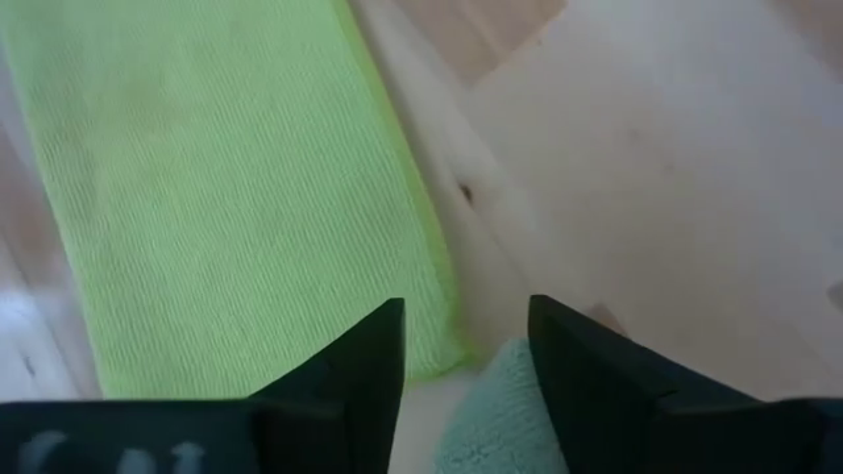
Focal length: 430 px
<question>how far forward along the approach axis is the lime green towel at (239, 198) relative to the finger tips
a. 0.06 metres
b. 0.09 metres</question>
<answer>a</answer>
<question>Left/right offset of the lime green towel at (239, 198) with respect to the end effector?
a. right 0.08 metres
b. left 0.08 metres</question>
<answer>b</answer>
